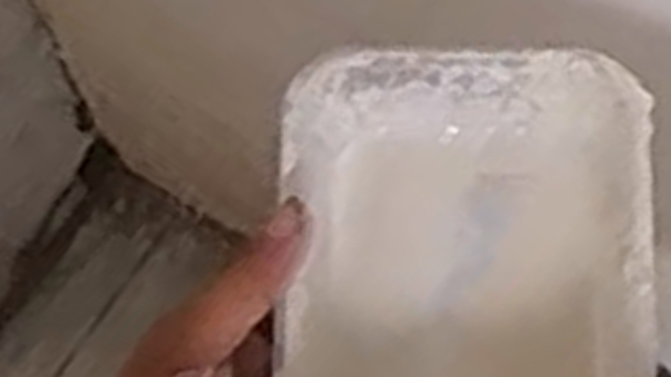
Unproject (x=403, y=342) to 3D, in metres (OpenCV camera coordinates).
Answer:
(0.023, 0.051, 0.526)

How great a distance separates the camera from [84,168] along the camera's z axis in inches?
58.73

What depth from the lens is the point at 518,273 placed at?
52.4cm

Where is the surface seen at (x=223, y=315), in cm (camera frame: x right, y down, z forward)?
(-3.4, 3.9, 48.2)

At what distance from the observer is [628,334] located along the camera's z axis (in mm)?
494

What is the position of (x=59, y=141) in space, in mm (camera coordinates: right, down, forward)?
(-251, -43, 1450)

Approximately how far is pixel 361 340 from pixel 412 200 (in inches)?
1.99

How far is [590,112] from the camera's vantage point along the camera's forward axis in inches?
20.72

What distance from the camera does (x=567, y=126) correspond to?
0.529 meters

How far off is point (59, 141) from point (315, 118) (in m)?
0.956

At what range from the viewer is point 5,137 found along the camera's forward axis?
1360 mm

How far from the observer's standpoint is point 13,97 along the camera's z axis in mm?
1350

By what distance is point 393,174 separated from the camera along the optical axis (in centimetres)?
53.6

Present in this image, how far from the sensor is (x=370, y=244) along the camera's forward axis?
1.742 feet

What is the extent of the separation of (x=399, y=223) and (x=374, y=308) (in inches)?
1.19
